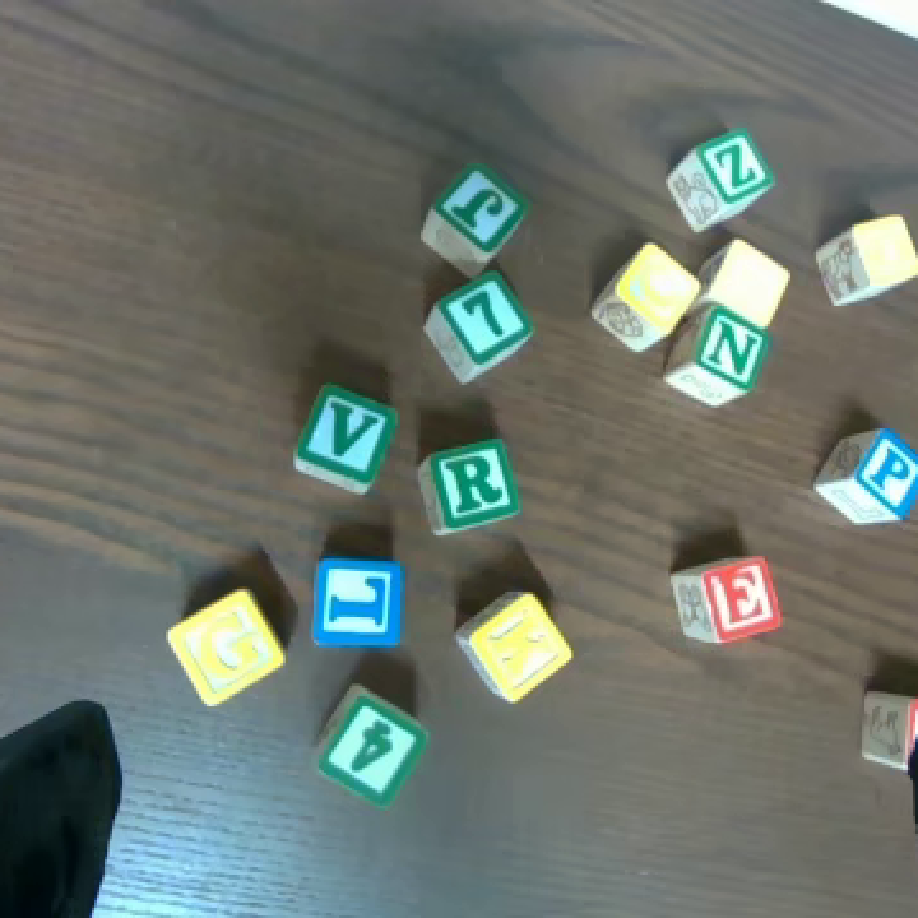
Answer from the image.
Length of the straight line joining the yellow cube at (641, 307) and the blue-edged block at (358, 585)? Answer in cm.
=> 16 centimeters
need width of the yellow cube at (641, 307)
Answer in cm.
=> 3 centimeters
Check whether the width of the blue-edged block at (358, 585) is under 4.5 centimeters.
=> yep
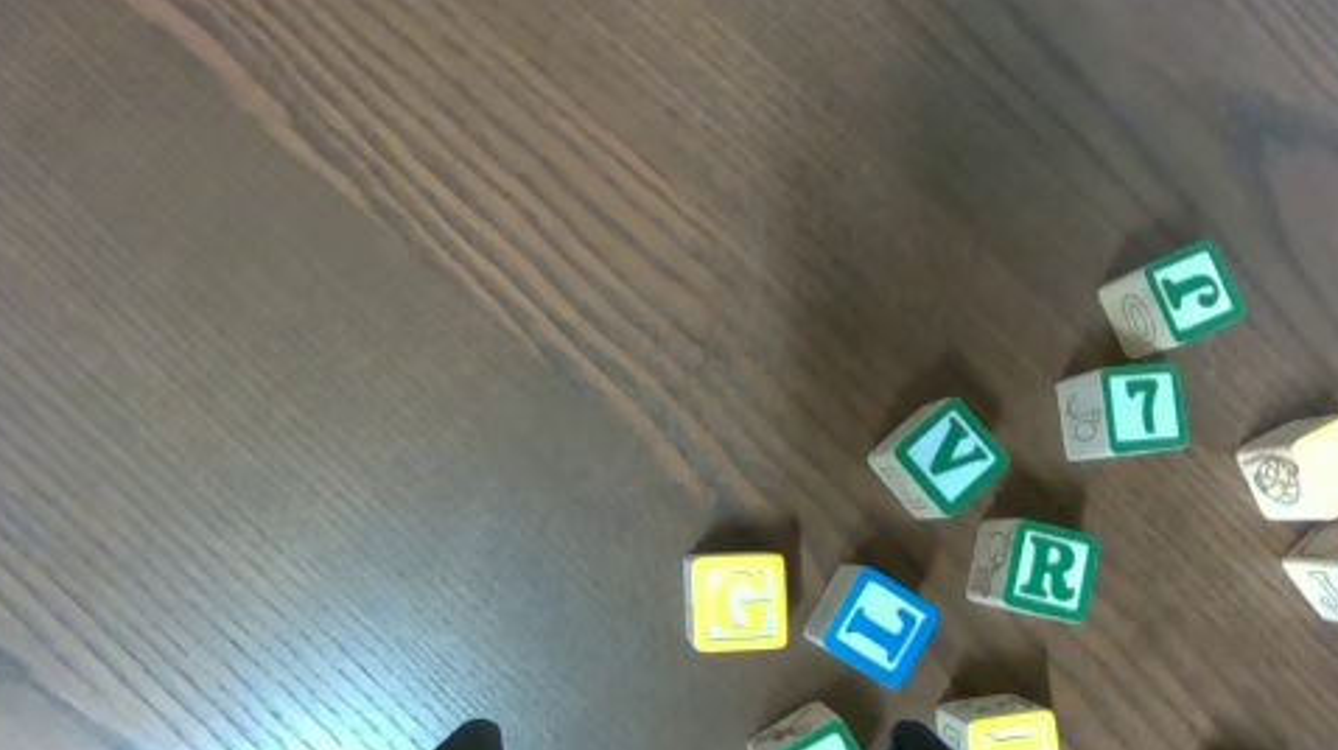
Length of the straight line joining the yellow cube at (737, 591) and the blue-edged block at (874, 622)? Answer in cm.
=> 5 centimeters
